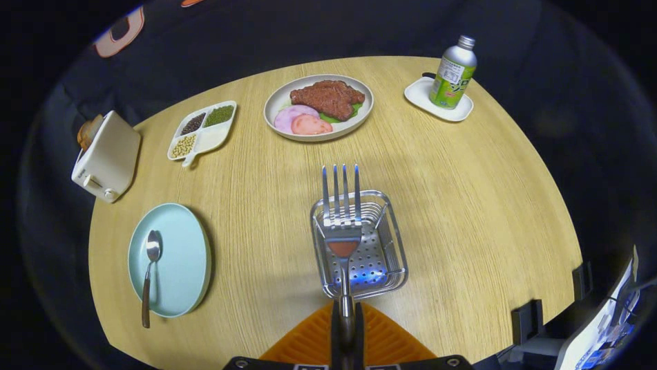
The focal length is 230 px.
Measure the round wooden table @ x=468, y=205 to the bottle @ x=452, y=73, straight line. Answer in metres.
0.251
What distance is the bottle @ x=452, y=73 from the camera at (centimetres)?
29.2
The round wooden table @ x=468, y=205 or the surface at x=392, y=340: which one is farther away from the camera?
round wooden table @ x=468, y=205
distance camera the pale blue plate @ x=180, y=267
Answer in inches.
11.4
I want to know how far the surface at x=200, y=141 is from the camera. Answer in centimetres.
41.4
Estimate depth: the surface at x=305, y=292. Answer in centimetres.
26.0
